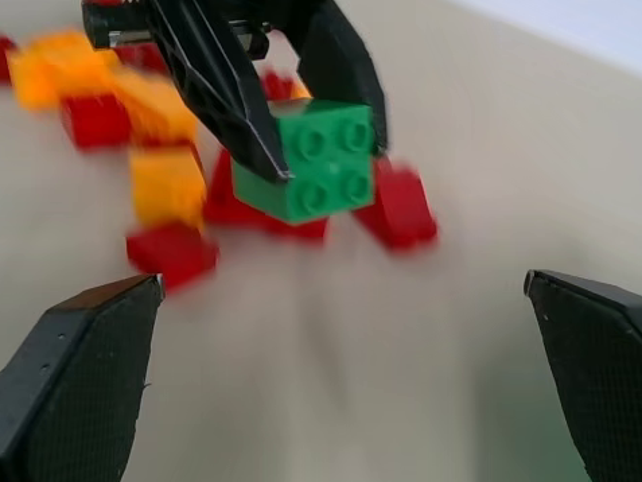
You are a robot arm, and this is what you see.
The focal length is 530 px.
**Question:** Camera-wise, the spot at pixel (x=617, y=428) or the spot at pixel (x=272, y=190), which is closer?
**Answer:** the spot at pixel (x=617, y=428)

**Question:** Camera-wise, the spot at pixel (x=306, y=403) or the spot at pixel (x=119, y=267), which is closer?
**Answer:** the spot at pixel (x=306, y=403)

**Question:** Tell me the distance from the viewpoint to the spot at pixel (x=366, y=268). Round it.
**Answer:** approx. 26 centimetres

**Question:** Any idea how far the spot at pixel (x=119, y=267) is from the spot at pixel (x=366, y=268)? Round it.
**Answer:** approx. 12 centimetres

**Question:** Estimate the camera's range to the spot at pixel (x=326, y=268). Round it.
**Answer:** approx. 26 centimetres

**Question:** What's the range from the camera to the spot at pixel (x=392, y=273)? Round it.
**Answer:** approx. 26 centimetres

